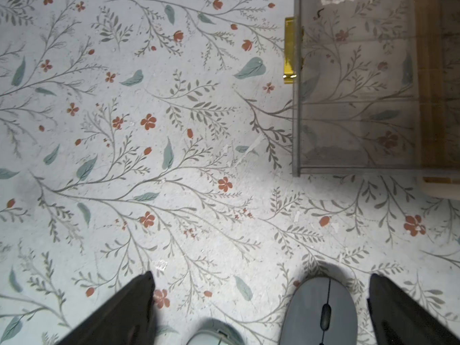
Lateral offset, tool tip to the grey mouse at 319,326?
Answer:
right: 1.7 inches
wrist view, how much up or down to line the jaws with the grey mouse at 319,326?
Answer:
down: 4.2 inches
